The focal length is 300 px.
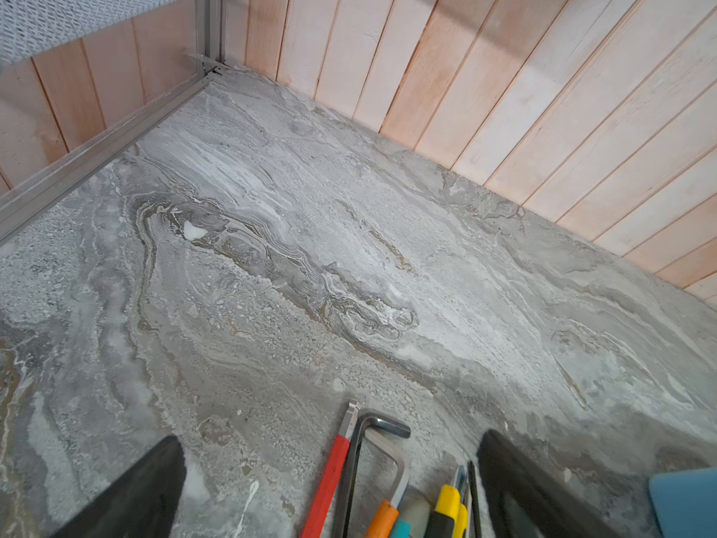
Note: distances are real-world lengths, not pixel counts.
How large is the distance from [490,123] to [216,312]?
47.3 cm

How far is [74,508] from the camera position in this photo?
146 mm

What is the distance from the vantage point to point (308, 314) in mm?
265

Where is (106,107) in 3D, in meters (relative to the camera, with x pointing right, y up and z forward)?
(-0.301, 0.180, 0.337)

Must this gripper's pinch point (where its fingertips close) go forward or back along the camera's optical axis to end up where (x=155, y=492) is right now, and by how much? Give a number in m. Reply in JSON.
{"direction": "back", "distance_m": 0.020}

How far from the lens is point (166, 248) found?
0.247 m

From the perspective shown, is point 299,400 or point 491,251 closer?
point 299,400

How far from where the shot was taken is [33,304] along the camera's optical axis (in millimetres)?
187

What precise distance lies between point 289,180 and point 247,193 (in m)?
0.056

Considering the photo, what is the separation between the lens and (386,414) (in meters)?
0.244

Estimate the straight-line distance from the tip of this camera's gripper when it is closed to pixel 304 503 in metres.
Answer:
0.134

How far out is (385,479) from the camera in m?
0.217

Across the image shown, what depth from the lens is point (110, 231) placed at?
0.236 meters

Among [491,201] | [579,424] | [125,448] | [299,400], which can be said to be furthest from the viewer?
[491,201]

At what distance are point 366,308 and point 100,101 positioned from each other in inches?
14.90

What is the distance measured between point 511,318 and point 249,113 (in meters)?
0.408

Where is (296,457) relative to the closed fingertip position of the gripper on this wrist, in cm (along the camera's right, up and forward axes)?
(-3.3, -6.8, 10.9)

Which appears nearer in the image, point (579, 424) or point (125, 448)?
point (125, 448)

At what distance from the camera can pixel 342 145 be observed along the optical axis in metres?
0.432

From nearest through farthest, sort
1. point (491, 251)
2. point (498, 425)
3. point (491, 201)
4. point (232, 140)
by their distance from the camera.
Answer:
1. point (498, 425)
2. point (232, 140)
3. point (491, 251)
4. point (491, 201)

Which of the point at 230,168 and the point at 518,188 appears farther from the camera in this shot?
the point at 518,188

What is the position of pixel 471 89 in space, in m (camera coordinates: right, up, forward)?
(0.163, 0.245, 0.465)

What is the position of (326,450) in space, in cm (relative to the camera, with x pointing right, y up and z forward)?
(-2.4, -12.2, 21.1)

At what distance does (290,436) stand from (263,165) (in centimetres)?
27.3

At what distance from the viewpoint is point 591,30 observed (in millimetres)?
408

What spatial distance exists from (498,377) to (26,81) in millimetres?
510

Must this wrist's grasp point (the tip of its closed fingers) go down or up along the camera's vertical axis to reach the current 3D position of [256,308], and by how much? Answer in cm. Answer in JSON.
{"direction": "up", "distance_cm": 2.2}
